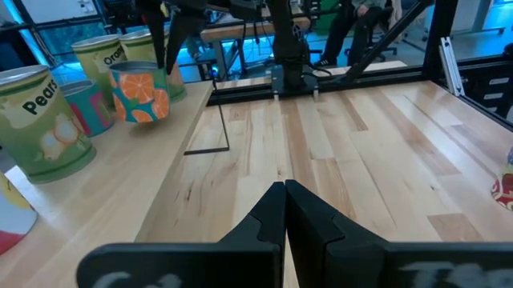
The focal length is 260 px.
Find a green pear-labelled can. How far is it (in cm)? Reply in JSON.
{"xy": [44, 124], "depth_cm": 23.6}
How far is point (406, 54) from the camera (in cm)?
310.8
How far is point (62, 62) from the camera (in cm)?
377.4
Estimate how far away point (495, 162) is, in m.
0.41
